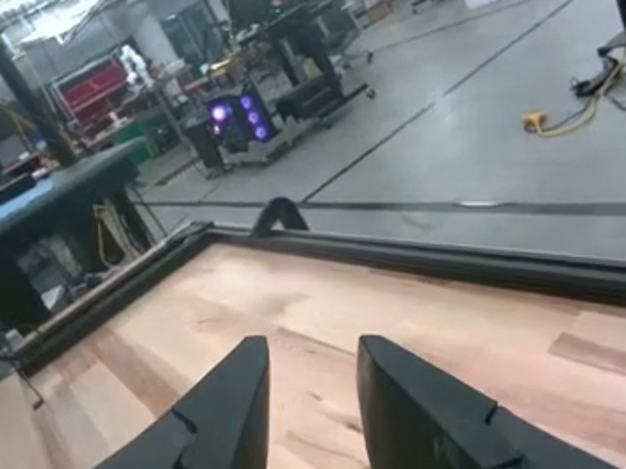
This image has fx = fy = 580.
**Which one's nearer, the spot at pixel (x=106, y=24) or the spot at pixel (x=314, y=227)?**
the spot at pixel (x=314, y=227)

**Can you tell how far the spot at pixel (x=368, y=74) is from the camera? No need to be exact.**
roughly 5.6 metres

**distance camera the spot at pixel (x=535, y=355)
No need to be exact.**
roughly 0.3 metres

